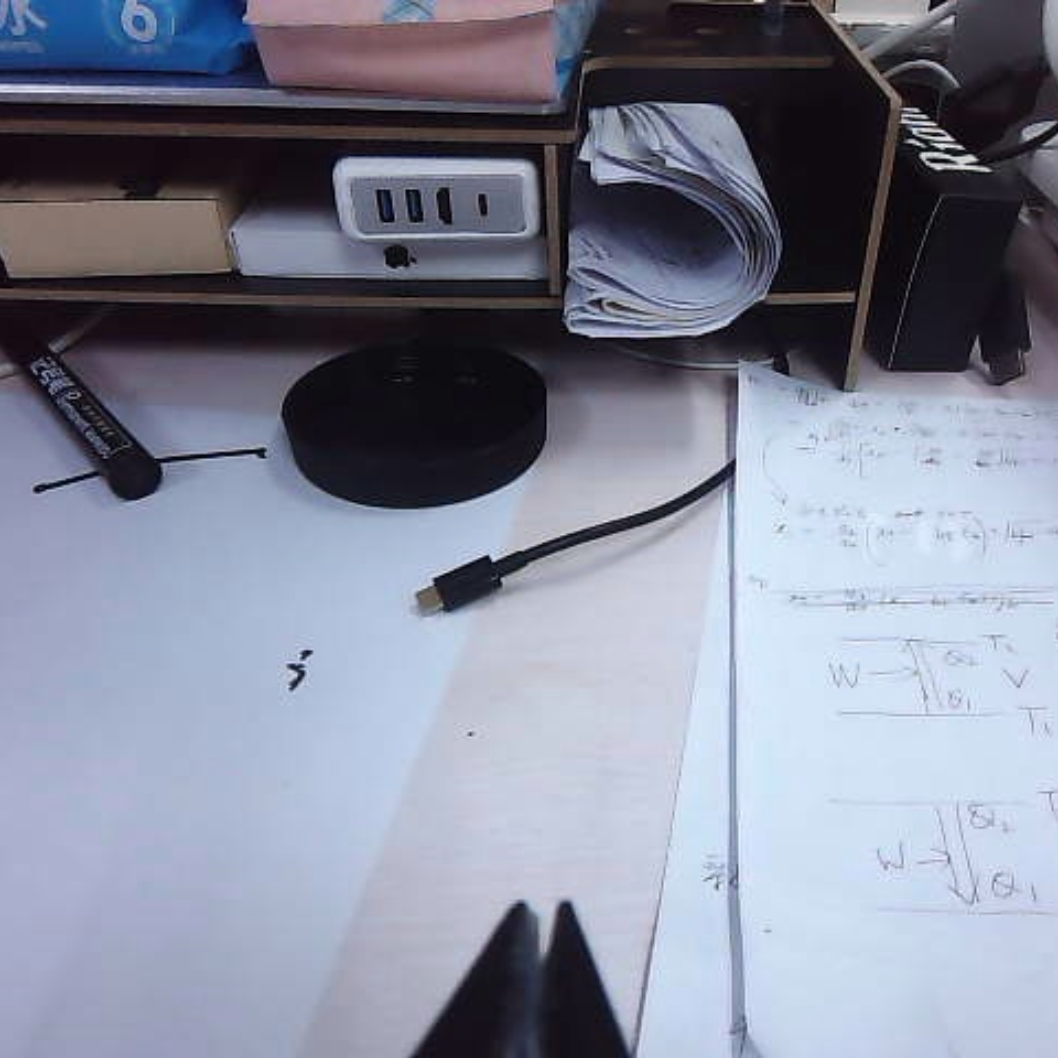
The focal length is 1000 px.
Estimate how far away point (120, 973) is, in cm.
21.8
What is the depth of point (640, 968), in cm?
22.2
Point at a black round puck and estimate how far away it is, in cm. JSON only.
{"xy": [415, 422], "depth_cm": 39.3}
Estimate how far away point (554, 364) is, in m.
0.455
